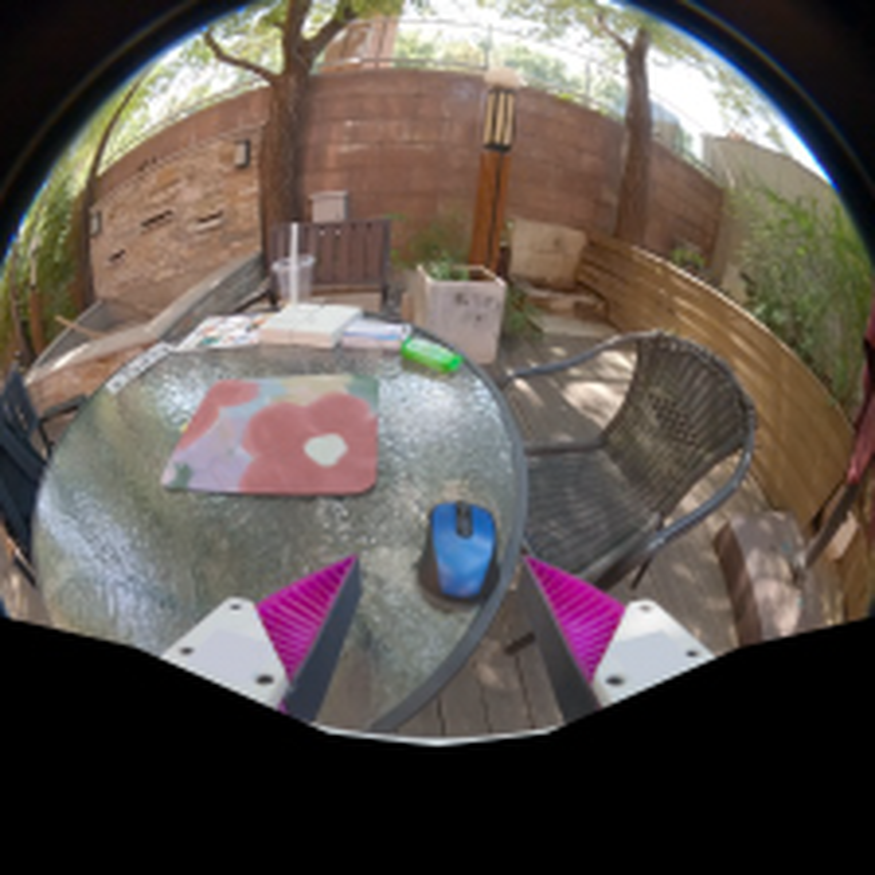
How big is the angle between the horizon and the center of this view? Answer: roughly 41°
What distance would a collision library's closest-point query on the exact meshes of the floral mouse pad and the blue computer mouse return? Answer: roughly 8 centimetres
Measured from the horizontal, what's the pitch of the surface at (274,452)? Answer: roughly 1°
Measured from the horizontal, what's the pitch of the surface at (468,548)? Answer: roughly 7°
